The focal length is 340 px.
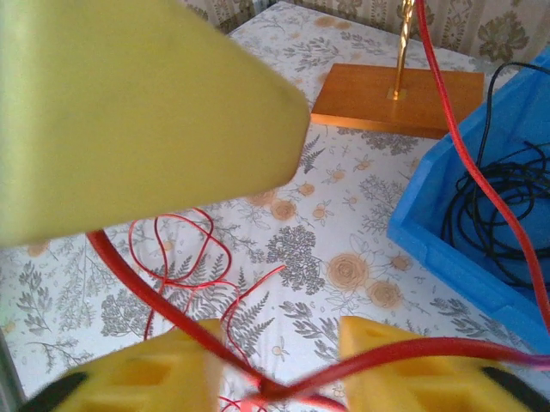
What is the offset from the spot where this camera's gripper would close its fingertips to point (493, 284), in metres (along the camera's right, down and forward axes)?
(0.166, 0.025, 0.164)

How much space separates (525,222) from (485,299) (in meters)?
0.121

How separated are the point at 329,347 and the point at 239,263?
129mm

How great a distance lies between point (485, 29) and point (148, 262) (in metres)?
0.571

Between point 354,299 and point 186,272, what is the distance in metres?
0.184

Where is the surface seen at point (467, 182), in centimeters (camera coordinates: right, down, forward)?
(20.3, -2.5, 35.7)

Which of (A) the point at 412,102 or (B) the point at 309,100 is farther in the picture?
(B) the point at 309,100

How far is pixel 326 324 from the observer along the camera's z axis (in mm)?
317

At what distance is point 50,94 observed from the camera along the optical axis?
0.032m

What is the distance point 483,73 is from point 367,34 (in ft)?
0.714

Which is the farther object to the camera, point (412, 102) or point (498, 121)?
point (412, 102)

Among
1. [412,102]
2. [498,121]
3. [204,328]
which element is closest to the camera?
[204,328]

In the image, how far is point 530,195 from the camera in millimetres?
320

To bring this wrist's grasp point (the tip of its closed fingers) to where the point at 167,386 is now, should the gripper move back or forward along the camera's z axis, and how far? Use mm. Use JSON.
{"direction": "back", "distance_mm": 33}

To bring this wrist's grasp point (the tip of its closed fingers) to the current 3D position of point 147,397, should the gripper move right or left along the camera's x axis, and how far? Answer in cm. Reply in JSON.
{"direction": "left", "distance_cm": 2.4}

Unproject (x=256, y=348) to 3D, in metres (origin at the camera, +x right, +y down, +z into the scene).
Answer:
(-0.020, 0.135, 0.315)

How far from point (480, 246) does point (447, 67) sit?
1.009 ft

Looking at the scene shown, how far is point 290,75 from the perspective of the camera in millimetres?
554

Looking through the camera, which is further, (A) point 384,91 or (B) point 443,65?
(B) point 443,65

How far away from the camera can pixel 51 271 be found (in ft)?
1.343

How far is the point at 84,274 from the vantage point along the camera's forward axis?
15.71 inches

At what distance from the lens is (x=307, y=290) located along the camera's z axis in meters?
0.340

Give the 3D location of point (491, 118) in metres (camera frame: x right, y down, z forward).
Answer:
(0.192, -0.079, 0.298)

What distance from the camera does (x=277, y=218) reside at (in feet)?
1.299

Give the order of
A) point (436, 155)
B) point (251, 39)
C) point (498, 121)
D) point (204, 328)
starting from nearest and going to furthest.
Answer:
point (204, 328)
point (436, 155)
point (498, 121)
point (251, 39)

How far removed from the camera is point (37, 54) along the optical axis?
0.101 ft

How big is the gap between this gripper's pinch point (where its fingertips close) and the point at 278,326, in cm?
24.5
